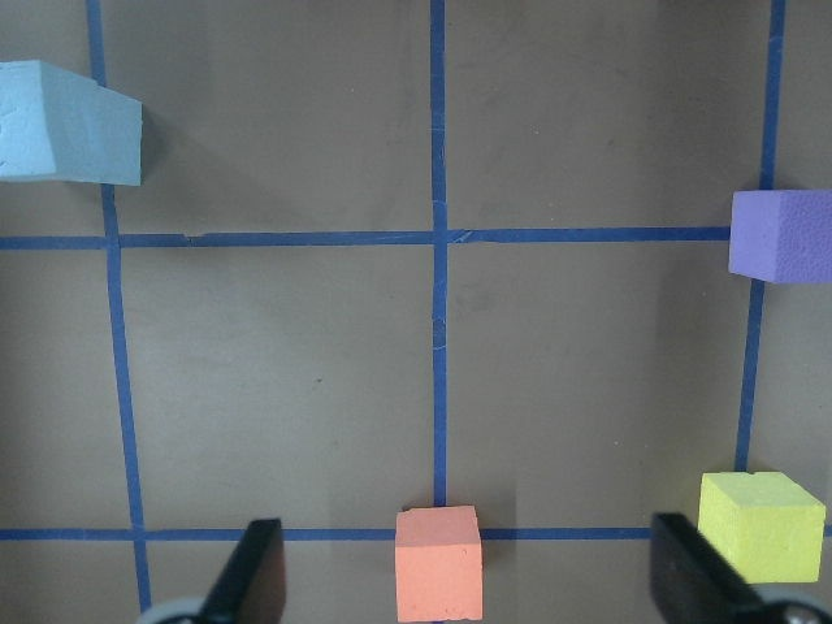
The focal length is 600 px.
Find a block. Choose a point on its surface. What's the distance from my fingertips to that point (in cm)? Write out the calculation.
Where the fingertips would meet: pixel (463, 529), depth ≈ 16.0 cm
Block: pixel (437, 540), depth ≈ 43.3 cm
Forward = object depth − fingertip depth = 43.3 − 16.0 = 27.3 cm
Right of the fingertips ≈ 0.2 cm
Down from the fingertips ≈ 10.6 cm
Straight-line distance = √(forward² + right² + down²) = √(27.3² + 0.2² + 10.6²) = 29.3 cm
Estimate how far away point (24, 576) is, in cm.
50.0
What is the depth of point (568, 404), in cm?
46.8
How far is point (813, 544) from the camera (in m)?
0.422
